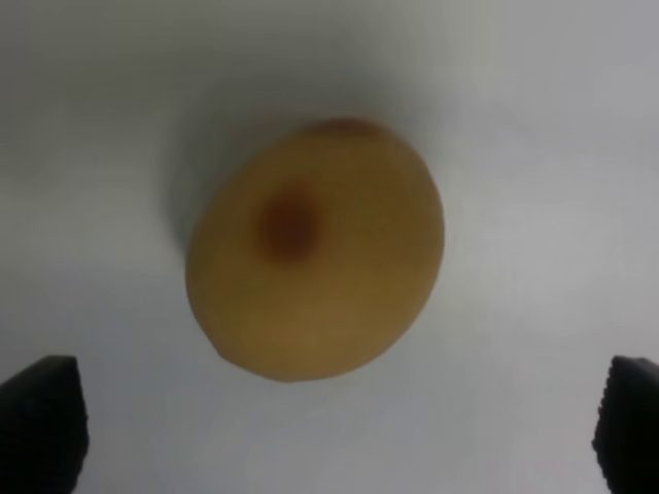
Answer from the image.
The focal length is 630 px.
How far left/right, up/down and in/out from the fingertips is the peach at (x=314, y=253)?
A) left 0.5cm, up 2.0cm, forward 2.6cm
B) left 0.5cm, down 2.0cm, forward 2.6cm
A
